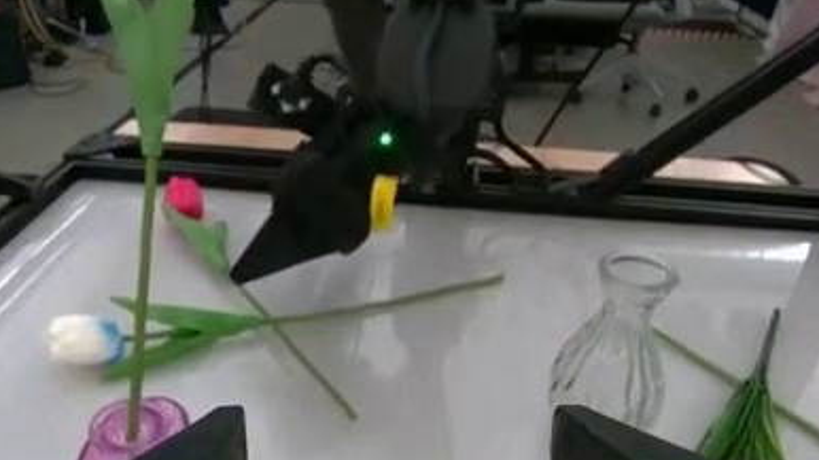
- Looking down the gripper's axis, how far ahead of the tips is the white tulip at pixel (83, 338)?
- It's 12.1 inches.
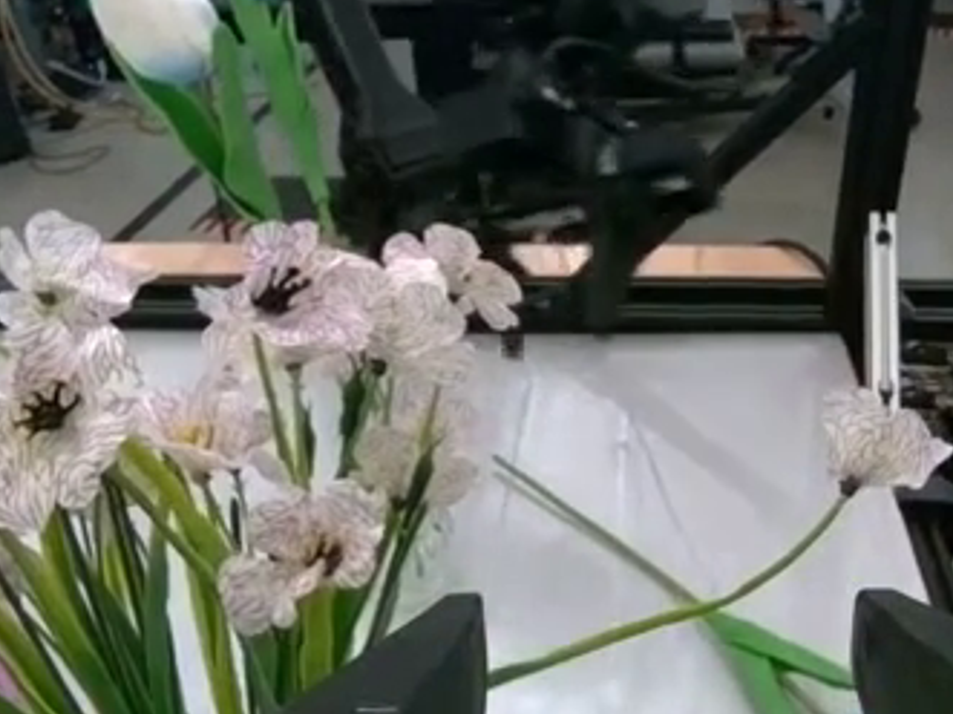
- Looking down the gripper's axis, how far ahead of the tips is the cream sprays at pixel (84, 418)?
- It's 2.3 inches.
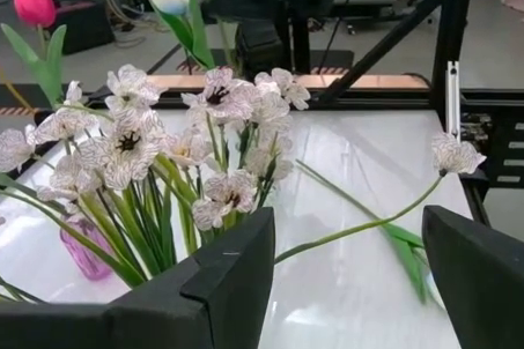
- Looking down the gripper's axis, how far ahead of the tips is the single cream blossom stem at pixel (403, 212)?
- It's 13.3 inches.
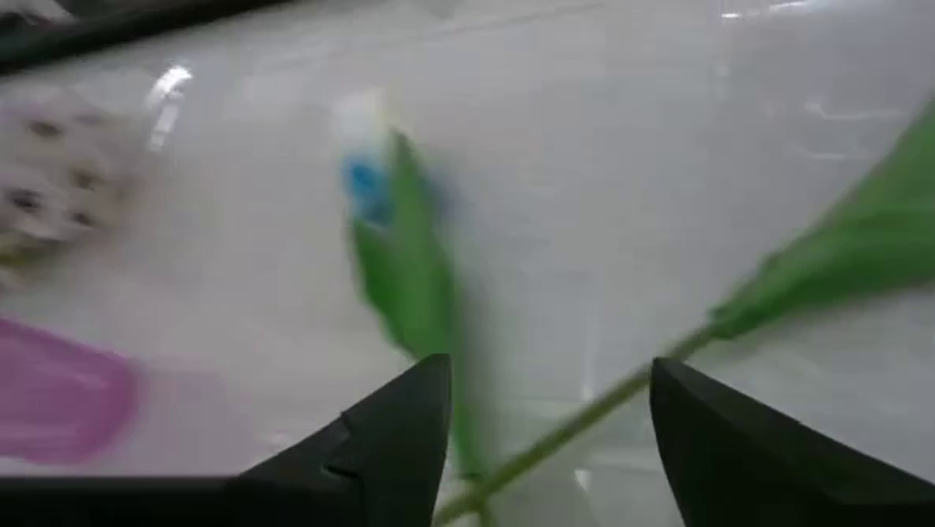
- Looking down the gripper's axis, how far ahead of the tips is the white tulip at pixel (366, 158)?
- It's 3.0 inches.
